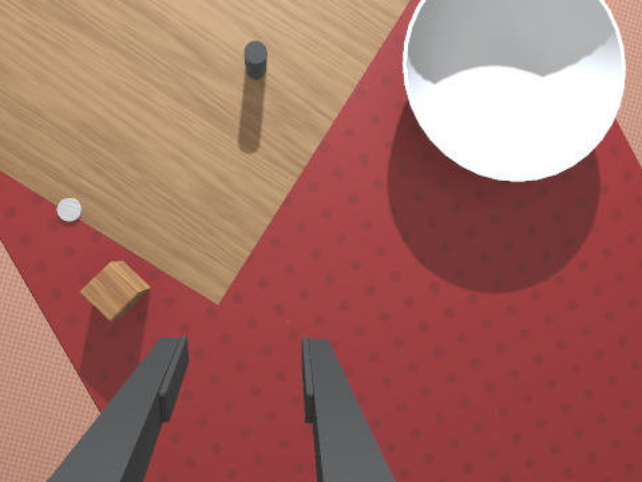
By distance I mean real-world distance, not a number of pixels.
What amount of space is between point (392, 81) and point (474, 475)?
13.62 inches

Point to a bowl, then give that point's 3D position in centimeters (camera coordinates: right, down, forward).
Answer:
(514, 82), at (16.5, -13.6, 38.1)

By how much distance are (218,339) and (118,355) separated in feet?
0.270

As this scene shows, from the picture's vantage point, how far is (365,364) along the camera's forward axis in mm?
365

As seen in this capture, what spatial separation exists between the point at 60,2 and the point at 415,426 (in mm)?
459

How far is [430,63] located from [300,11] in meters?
0.117

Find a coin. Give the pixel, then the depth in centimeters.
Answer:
[68, 209], 32.7 centimeters

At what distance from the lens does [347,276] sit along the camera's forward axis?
1.190ft

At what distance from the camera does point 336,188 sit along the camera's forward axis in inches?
14.25

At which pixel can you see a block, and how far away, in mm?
(115, 289), 305 mm

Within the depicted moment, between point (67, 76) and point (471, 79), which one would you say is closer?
point (67, 76)

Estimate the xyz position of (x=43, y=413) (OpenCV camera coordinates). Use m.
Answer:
(-0.815, 0.505, 1.184)

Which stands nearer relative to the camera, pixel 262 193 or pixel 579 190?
pixel 262 193

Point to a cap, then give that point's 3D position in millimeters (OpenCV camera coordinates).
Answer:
(256, 59), at (-50, -138, 321)

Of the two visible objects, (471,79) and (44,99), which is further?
(471,79)

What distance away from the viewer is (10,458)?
1.170 metres

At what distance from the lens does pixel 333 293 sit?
0.361m

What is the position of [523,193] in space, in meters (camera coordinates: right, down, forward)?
(0.175, -0.041, 0.386)

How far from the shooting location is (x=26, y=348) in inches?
46.36

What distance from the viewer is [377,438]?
36.6cm

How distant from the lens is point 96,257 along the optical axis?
333 millimetres
